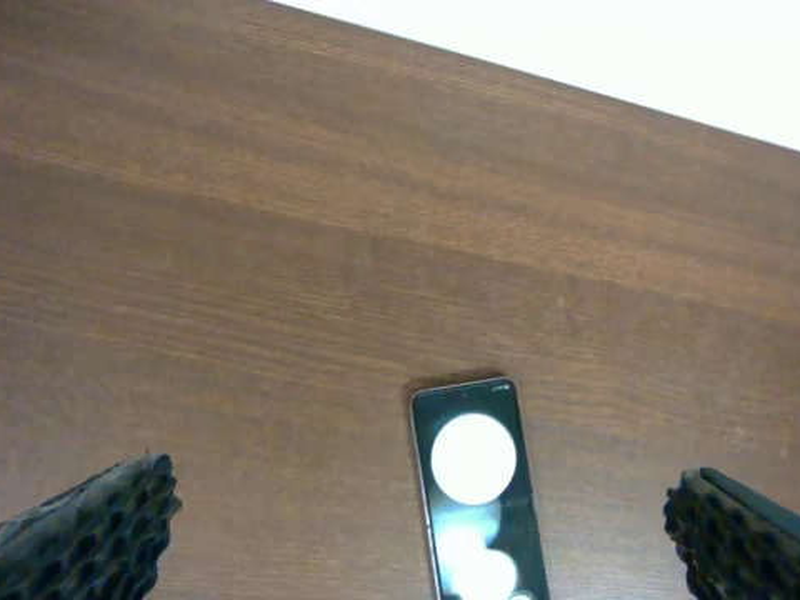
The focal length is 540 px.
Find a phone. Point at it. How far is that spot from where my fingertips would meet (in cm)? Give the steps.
Where the fingertips would meet: pixel (429, 492), depth ≈ 9.5 cm
Phone: pixel (475, 484), depth ≈ 34.6 cm
Forward = object depth - fingertip depth = 34.6 - 9.5 = 25.1 cm
Right of the fingertips ≈ 2.7 cm
Down from the fingertips ≈ 8.4 cm
Straight-line distance = √(forward² + right² + down²) = √(25.1² + 2.7² + 8.4²) = 26.6 cm
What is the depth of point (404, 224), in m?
0.371
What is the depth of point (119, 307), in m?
0.325
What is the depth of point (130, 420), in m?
0.316
